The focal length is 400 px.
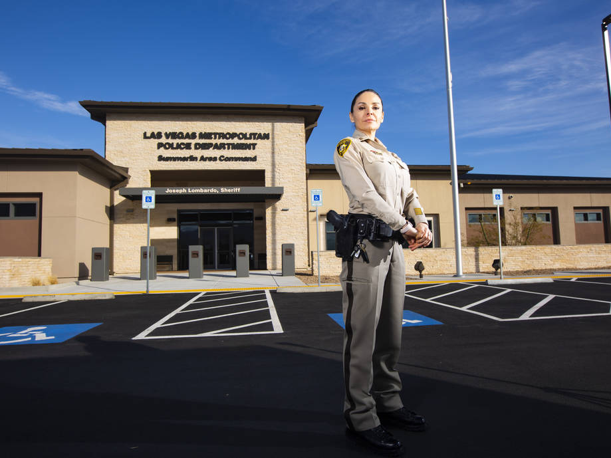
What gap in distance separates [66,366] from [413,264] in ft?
44.9

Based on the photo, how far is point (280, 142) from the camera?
63.9 ft

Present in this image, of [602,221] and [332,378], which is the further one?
[602,221]

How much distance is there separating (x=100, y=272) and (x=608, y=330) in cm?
1529

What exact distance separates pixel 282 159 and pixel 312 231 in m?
4.07

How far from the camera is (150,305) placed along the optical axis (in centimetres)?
874

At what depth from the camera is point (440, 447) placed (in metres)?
2.20

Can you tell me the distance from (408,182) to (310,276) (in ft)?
42.3

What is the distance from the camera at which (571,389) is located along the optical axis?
3.01m

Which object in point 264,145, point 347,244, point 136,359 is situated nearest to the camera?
point 347,244

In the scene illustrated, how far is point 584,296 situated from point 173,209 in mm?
17683

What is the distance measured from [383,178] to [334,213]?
40 cm

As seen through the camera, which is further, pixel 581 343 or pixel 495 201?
pixel 495 201

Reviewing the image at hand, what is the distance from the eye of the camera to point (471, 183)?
73.7 ft

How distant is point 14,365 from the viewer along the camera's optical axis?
13.4 ft

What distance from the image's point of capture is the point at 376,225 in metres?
2.41

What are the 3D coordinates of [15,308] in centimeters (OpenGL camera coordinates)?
(-627, -171, -879)

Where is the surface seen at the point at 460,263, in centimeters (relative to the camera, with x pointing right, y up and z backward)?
(545, -121, -1379)

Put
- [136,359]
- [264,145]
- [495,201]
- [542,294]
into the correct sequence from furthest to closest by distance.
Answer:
[264,145] → [495,201] → [542,294] → [136,359]

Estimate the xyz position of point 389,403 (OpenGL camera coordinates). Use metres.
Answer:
(0.53, -1.11, -2.51)

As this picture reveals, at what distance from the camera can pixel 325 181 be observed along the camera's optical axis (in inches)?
835

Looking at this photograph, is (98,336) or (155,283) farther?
(155,283)

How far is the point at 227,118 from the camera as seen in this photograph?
19544 mm
